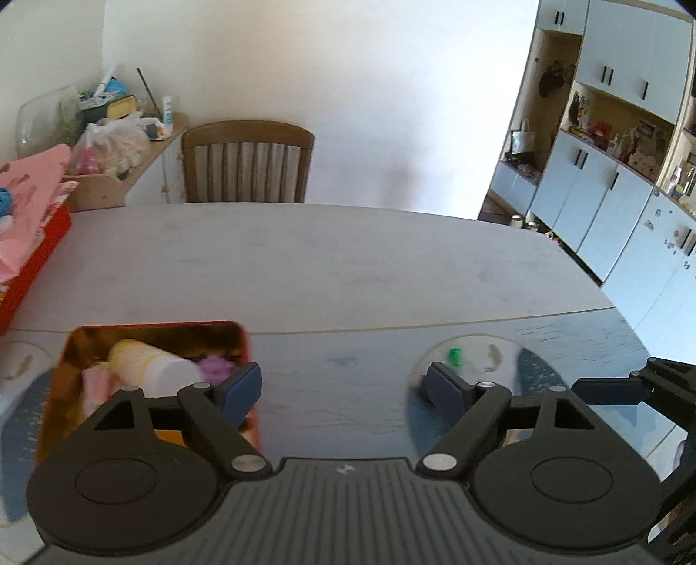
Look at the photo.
[request] How far is pixel (599, 141) from where the picture was taken?
[reply] 1799 mm
[request] How far is pixel (441, 334) from where the picture was taken?
[reply] 389 mm
[request] How far is pixel (165, 409) from where the picture was taken?
[reply] 85 mm
[request] How far is pixel (227, 92) from where the picture was taken?
[reply] 913 mm
[request] How far is pixel (509, 215) from where the picture was taken?
[reply] 2651 mm
[request] How far is pixel (83, 367) from where the picture was taken?
[reply] 241 mm
[request] What's the camera's distance to pixel (323, 254)?
[reply] 478 mm
